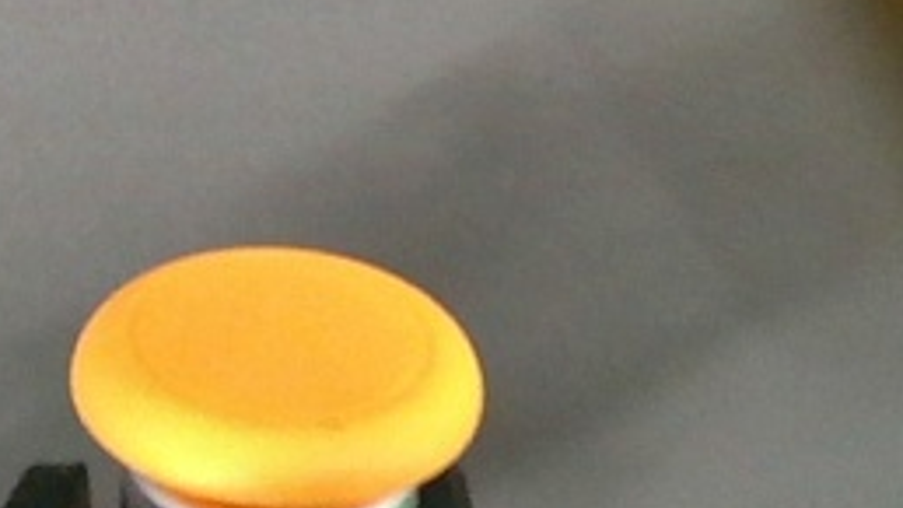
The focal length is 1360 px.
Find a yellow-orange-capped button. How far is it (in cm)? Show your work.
Pixel: (278, 383)
Opposite edges: (71, 385), (481, 385)
Size in pixels = 481 - 71 = 410 px
Physical size ≈ 4.0 cm
Distance from the camera = focal length * physical size / size in pixels = 1360 * 4.0 / 410 = 13.3 cm
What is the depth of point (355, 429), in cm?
12.5
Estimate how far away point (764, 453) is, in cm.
22.6
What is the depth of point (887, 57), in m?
0.205
